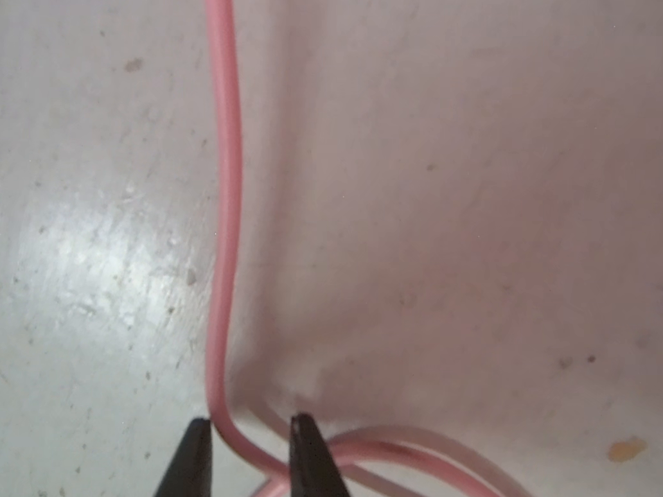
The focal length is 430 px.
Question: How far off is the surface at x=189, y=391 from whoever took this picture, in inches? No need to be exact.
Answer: 4 in

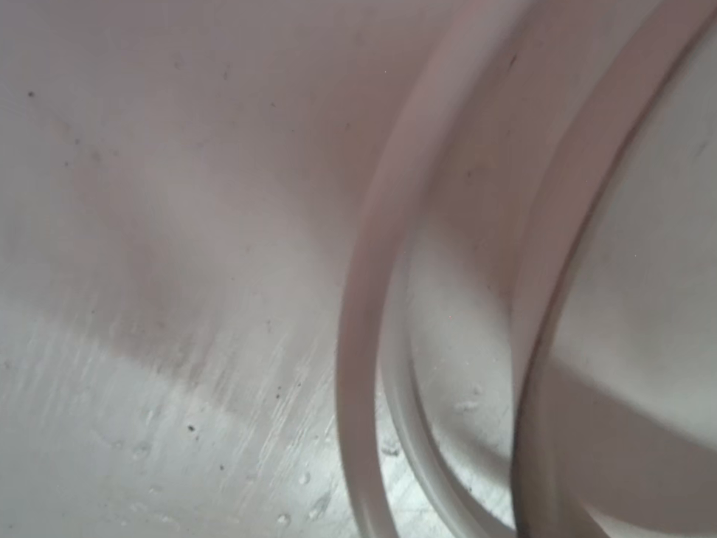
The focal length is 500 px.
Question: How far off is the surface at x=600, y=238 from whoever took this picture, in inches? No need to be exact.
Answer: 4 in

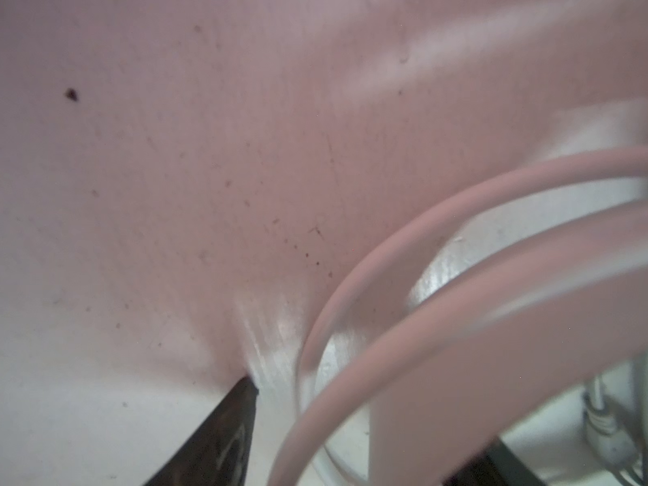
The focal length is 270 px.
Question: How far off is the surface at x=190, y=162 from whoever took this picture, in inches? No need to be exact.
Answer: 3 in

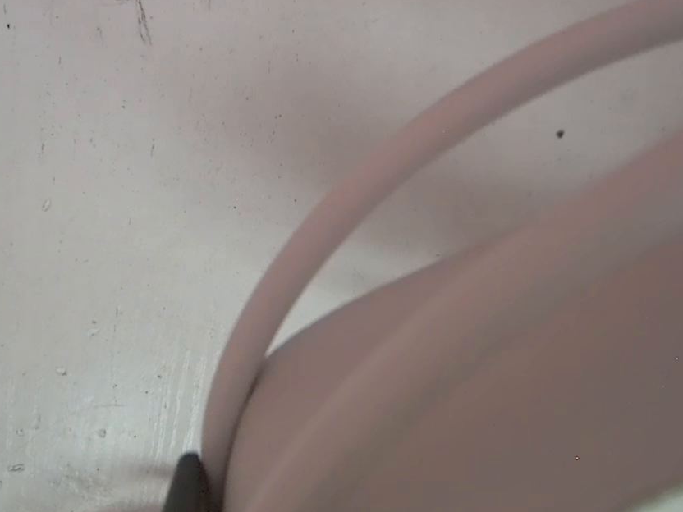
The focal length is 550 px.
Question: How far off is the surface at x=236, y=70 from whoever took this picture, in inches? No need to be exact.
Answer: 8 in

